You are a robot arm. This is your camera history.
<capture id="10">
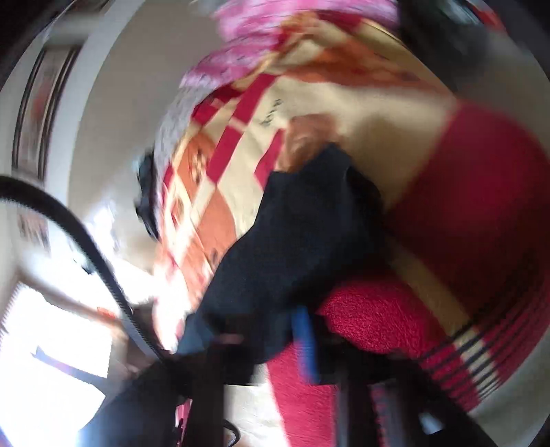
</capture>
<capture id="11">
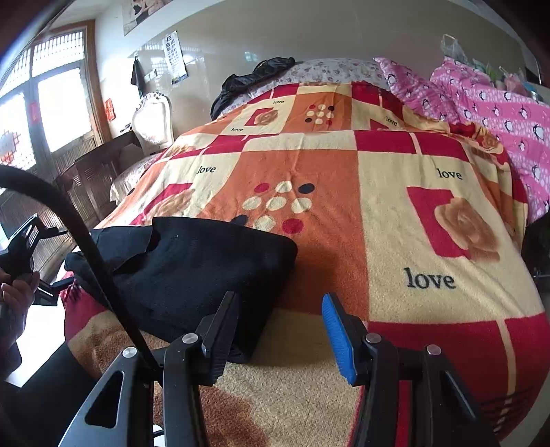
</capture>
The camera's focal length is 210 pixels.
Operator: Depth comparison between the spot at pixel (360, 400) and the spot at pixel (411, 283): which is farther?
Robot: the spot at pixel (411, 283)
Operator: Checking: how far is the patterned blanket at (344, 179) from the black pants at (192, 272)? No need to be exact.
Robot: approximately 0.28 m
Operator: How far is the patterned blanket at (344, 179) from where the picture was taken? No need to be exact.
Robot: approximately 0.33 m
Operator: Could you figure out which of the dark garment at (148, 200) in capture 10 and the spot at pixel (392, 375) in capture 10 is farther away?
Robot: the dark garment at (148, 200) in capture 10
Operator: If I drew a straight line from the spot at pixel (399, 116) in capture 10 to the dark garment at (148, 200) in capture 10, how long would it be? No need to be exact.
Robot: approximately 1.35 m
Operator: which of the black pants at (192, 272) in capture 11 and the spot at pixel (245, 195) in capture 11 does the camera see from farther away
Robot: the spot at pixel (245, 195) in capture 11
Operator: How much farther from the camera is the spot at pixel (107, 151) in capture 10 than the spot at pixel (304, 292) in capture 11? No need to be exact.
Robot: 0.87 m
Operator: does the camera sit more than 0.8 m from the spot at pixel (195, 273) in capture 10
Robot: no
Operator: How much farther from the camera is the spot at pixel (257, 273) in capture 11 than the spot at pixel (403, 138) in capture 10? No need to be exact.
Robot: 0.09 m
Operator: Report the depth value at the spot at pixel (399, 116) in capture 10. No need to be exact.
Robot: approximately 0.09 m
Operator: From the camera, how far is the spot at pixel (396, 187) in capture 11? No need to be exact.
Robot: approximately 0.29 m
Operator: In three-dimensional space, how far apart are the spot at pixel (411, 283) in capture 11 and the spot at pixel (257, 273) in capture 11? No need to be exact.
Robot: approximately 0.14 m
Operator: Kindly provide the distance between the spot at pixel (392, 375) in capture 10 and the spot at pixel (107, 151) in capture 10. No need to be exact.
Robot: approximately 1.77 m
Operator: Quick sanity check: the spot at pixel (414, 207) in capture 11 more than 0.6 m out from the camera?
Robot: no
